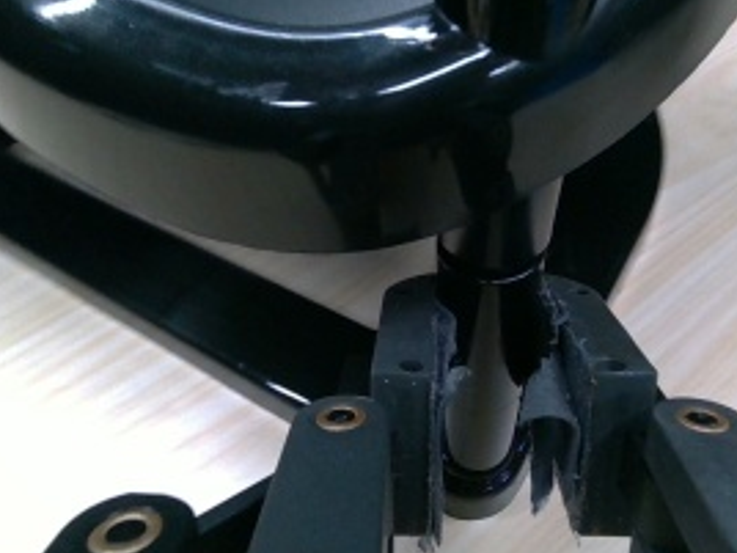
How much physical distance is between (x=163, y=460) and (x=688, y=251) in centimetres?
16.4

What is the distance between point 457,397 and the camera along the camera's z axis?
0.312 ft

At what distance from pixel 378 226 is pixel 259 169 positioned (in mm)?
13

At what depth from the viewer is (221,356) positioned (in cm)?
16.6

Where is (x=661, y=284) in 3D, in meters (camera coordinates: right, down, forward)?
(0.089, 0.002, 0.172)

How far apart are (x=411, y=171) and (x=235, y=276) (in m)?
0.14

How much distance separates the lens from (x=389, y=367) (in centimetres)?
7.6

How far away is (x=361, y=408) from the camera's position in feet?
0.23

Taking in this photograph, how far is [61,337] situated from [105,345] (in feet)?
0.05

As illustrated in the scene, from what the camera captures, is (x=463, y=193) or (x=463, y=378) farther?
(x=463, y=378)

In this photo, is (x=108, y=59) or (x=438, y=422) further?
(x=438, y=422)

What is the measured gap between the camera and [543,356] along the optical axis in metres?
0.09

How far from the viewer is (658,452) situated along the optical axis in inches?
2.52

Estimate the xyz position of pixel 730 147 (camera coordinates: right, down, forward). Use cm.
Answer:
(13.7, -4.9, 21.3)

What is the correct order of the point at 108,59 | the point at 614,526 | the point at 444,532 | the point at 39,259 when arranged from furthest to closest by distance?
1. the point at 39,259
2. the point at 444,532
3. the point at 614,526
4. the point at 108,59

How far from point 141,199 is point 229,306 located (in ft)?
0.37

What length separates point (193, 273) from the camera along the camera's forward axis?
18.8 centimetres

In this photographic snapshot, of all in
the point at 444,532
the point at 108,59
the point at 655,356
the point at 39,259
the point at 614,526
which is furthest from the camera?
the point at 39,259

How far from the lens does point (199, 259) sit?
192mm

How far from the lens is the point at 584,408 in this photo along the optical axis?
0.07m

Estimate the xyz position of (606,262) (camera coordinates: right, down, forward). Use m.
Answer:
(0.074, -0.004, 0.179)

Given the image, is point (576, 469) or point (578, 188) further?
point (578, 188)

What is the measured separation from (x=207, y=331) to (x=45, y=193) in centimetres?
9.4
